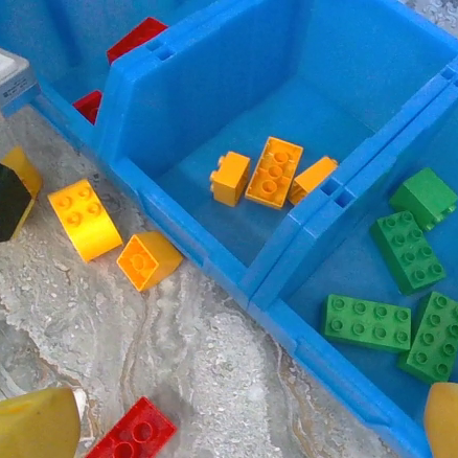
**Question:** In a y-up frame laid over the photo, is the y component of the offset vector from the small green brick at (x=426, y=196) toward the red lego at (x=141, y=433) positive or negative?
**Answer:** Negative

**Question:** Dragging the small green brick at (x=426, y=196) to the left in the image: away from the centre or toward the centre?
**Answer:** Toward the centre

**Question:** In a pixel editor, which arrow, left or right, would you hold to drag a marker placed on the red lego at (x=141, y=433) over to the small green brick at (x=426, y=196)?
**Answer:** Right

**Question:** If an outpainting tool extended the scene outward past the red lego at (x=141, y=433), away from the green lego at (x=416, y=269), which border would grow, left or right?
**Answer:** Left

